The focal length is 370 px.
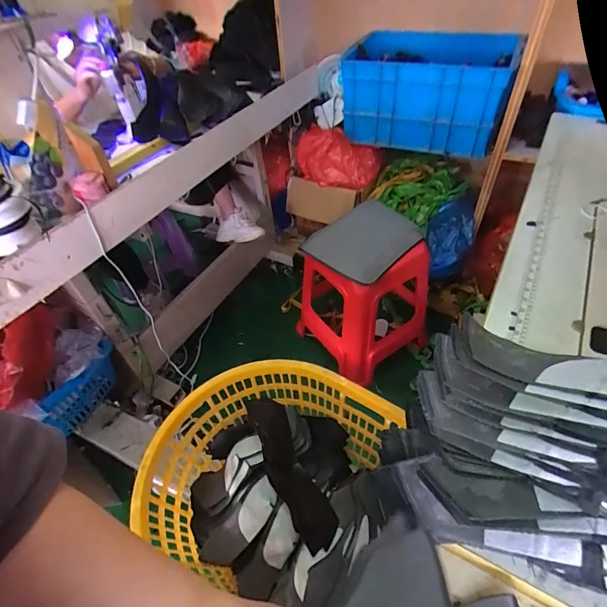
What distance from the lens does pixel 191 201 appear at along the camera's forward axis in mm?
2638

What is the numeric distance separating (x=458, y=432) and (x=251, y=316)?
4.737ft

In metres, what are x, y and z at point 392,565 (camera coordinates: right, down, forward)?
(0.077, 0.225, 0.316)

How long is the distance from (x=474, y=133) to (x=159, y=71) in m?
1.598

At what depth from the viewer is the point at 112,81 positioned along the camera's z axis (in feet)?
4.422

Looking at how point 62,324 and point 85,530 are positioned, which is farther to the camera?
point 62,324

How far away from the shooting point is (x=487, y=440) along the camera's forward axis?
352mm

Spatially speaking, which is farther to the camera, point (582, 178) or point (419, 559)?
point (582, 178)

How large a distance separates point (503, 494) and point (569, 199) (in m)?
0.672

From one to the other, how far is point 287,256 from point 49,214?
111.6 centimetres

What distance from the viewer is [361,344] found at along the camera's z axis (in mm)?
1272

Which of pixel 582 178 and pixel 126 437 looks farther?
pixel 126 437

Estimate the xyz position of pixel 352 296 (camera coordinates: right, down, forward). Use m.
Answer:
(0.160, -0.023, 1.188)

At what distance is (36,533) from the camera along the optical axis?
0.281 m

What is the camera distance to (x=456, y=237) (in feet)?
4.566

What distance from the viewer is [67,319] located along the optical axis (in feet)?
3.744

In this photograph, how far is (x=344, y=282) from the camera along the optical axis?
1192mm

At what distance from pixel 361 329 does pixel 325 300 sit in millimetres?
484

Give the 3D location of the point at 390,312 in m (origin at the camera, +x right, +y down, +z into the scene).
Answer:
(0.394, 0.041, 1.664)

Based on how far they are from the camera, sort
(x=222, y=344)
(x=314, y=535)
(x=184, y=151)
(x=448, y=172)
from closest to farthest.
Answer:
(x=314, y=535), (x=184, y=151), (x=448, y=172), (x=222, y=344)

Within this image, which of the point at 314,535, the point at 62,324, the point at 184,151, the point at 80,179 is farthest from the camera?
the point at 62,324

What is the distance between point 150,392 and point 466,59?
5.056ft

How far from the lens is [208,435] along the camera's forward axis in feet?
2.743
